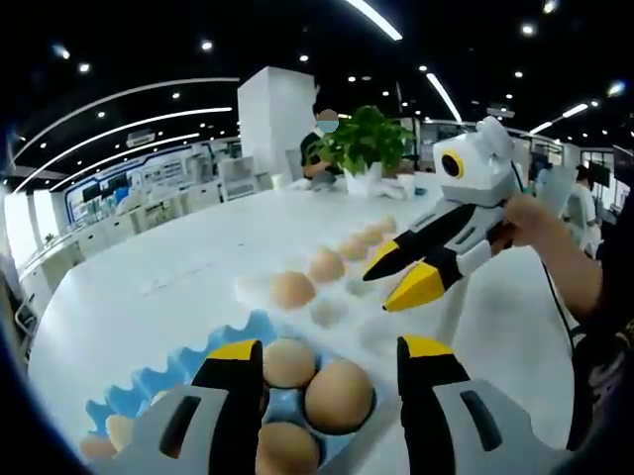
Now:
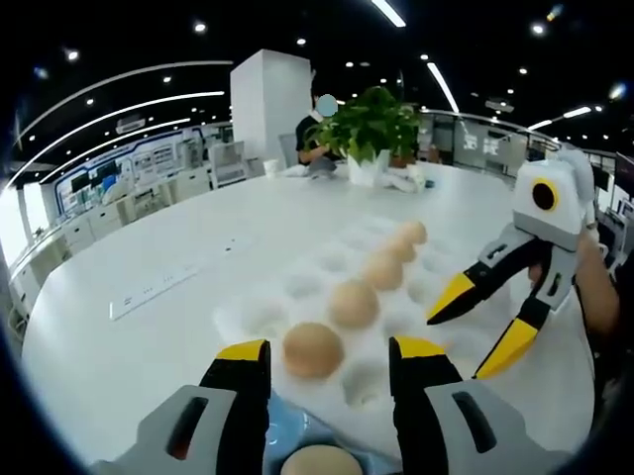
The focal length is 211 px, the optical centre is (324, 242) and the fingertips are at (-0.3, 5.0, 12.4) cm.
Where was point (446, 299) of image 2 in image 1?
[376, 259]
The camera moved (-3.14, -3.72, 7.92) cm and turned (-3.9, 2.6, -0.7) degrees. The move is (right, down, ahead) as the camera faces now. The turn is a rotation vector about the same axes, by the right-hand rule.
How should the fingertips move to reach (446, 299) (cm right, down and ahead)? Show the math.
Same point in image 1: (376, 259)
Lens distortion: too large to triangulate
Depth ≈ 13.7 cm
Right of the camera ≈ 9.2 cm
Down from the camera ≈ 4.3 cm
From the fingertips = (right, down, depth) - fingertips = (9.2, 4.3, 13.7) - (-0.3, 5.0, 12.4) = (9.5, -0.7, 1.3) cm
Between the fingers? no
